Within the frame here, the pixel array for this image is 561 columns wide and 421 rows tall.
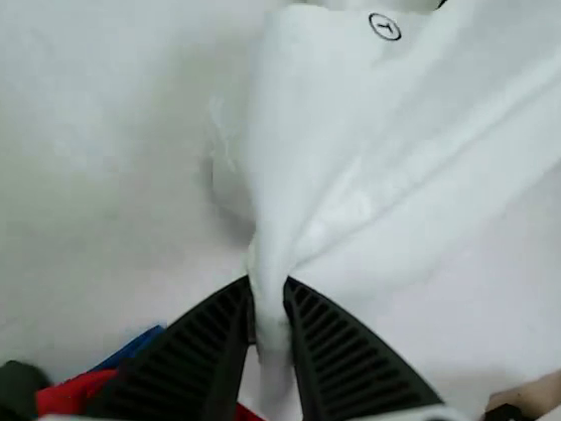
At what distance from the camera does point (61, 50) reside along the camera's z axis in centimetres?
21.1

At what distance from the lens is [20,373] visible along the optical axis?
0.27 metres

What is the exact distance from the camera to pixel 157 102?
21.3 centimetres

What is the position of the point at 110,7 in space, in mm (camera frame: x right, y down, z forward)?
(-73, -87, 202)

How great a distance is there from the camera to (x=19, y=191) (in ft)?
0.78

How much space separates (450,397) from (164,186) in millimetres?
189

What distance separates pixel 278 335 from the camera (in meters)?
0.12

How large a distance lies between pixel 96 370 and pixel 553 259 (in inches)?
9.44

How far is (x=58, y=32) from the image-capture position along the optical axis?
20.9 centimetres

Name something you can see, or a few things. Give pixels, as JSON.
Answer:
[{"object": "white shirt", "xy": [397, 150]}]

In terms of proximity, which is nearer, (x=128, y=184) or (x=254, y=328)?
(x=254, y=328)

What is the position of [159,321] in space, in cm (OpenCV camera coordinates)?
(-6.6, 6.1, 25.2)

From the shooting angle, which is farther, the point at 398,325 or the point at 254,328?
the point at 398,325

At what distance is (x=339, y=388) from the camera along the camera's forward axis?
0.09 m

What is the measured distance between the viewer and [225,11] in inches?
7.73

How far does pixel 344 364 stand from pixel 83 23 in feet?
0.62

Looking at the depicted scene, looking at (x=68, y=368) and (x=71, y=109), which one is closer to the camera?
(x=71, y=109)

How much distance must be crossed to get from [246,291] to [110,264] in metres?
0.14
